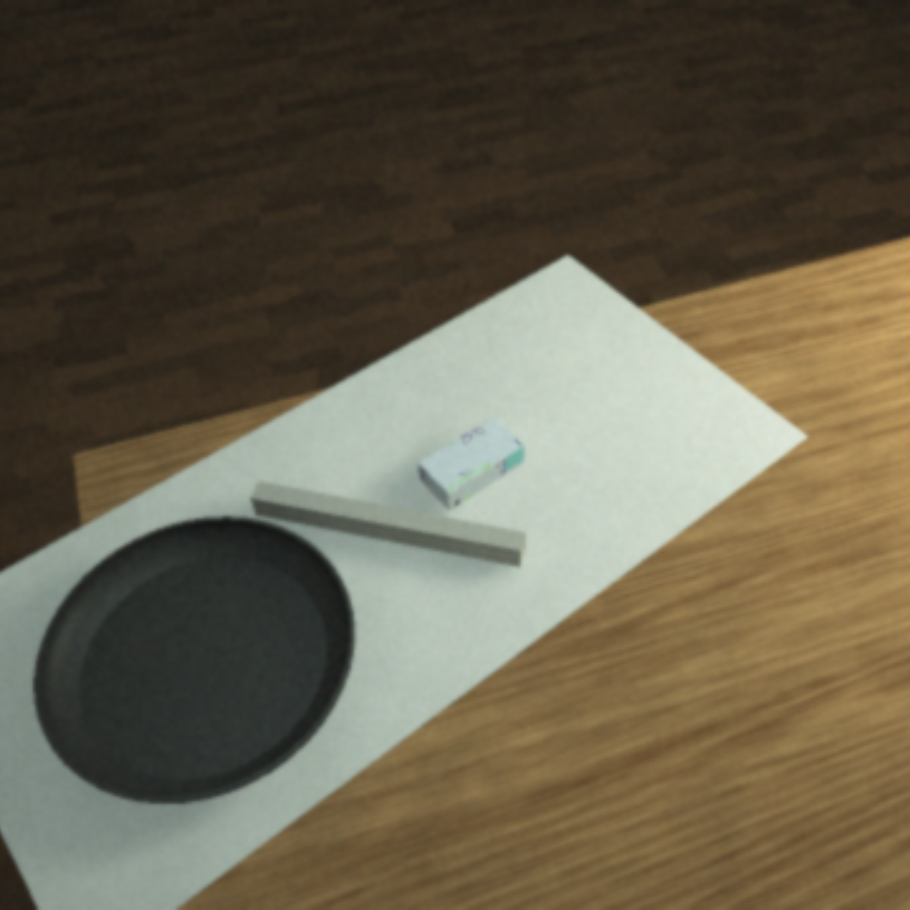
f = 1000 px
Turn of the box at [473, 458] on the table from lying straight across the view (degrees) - 37°
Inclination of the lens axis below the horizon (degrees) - 51°
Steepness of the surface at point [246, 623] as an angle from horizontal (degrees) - 0°
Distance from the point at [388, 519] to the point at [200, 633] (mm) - 167 millimetres
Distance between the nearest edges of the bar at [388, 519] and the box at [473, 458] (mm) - 23 millimetres
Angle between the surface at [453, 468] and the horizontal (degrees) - 1°
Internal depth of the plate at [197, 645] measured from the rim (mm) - 23 millimetres
